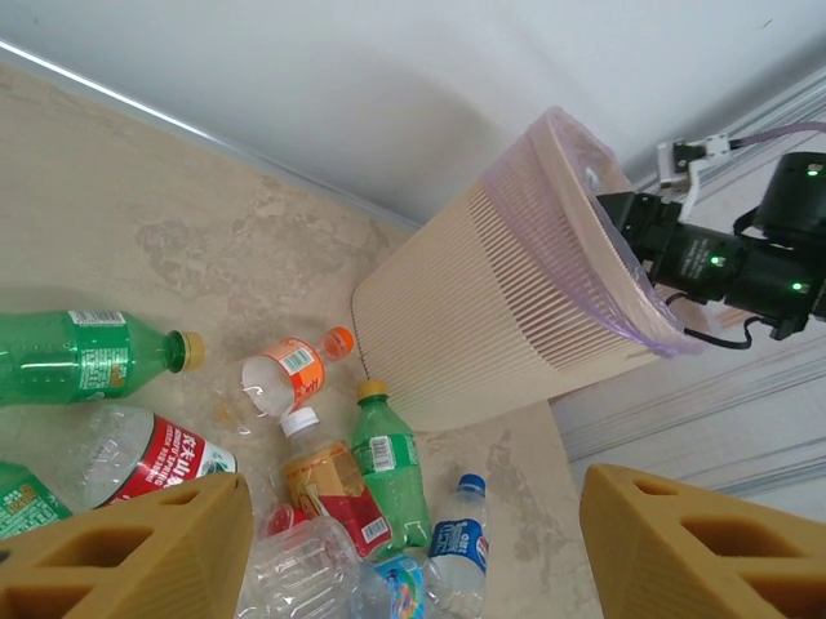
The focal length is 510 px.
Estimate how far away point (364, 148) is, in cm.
74.3
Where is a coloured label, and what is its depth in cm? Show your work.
Pixel: (325, 482)
Opposite edges: (311, 457), (362, 556)
Size in the image = sqrt((362 - 311)^2 + (556 - 457)^2) = 111 px
Actual size ≈ 8.5 cm
Depth = focal length * actual size / size in the image = 510 * 8.5 / 111 = 39.1 cm
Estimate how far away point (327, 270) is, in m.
0.605
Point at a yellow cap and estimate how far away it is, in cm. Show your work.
Pixel: (194, 342)
Opposite edges: (192, 331), (194, 369)
Size in the image = sqrt((194 - 192)^2 + (369 - 331)^2) = 38 px
Actual size ≈ 2.9 cm
Depth = focal length * actual size / size in the image = 510 * 2.9 / 38 = 38.9 cm
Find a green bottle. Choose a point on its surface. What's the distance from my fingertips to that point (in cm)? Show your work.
Where the fingertips would meet: at (412, 489), depth ≈ 9.4 cm
Green bottle: at (61, 357), depth ≈ 30.0 cm
Ahead = object depth - fingertip depth = 30.0 - 9.4 = 20.6 cm
Right of the fingertips ≈ -21.0 cm
Down from the fingertips ≈ -0.3 cm
Straight-line distance = sqrt(ahead^2 + right^2 + down^2) = sqrt(20.6^2 + (-21.0)^2 + (-0.3)^2) = 29.4 cm
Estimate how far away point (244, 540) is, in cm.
9.1
